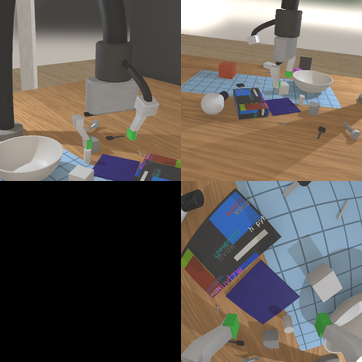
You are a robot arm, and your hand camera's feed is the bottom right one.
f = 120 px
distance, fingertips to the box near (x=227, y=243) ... 0.109 metres.
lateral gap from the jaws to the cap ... Right: 0.022 metres.
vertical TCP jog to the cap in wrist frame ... Down: 0.052 metres.
